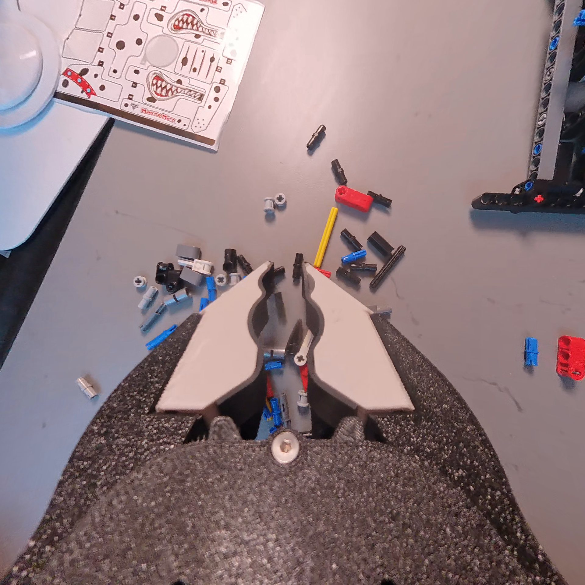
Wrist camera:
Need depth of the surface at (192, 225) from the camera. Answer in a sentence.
Measured from the camera, the surface at (192, 225) is 16.8 centimetres away.

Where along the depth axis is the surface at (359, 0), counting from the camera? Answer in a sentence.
In camera coordinates, the surface at (359, 0) has a depth of 16.3 centimetres.

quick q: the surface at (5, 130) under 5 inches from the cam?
no

